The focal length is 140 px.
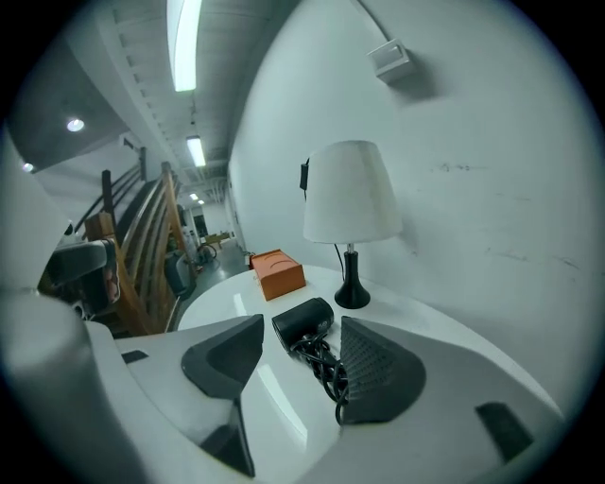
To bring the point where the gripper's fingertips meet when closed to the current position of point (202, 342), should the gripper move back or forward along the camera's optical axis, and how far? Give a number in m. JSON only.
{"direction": "back", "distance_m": 0.052}

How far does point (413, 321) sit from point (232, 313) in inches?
18.99

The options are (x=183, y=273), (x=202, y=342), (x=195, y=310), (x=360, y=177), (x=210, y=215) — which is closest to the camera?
(x=202, y=342)

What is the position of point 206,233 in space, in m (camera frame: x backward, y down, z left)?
(-3.899, -0.320, 2.956)

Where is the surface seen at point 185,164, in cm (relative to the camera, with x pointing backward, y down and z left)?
(-225.1, -168.4, 244.7)

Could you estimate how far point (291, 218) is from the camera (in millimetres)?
806

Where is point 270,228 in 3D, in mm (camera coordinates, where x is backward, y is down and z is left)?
(-1181, -135, 269)

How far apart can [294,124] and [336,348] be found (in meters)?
0.81

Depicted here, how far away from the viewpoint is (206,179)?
10.116 feet

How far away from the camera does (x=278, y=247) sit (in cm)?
113.3

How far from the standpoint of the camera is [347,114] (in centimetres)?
32.0

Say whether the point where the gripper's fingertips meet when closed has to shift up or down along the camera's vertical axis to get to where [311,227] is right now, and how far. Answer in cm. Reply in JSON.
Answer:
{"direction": "up", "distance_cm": 8.6}

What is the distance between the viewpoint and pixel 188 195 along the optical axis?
343.9 cm

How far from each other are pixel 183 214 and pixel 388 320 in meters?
3.81

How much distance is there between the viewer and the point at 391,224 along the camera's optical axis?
0.21 meters

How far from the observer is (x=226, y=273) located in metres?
2.31

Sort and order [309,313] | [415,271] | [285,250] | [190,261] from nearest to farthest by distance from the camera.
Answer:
[309,313]
[415,271]
[285,250]
[190,261]

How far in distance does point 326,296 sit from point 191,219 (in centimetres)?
471.0

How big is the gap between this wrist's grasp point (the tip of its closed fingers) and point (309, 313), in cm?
18.0

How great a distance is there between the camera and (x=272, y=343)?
27.0 cm

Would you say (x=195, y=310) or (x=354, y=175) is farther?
(x=195, y=310)

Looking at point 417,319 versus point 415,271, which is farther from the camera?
point 415,271

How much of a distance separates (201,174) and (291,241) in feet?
11.53

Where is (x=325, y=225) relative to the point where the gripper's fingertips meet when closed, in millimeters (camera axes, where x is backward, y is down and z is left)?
(-135, -86, -47)

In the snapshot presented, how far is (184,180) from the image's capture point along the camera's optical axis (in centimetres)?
273.1

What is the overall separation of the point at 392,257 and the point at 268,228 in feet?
3.42

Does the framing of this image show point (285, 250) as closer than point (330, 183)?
No
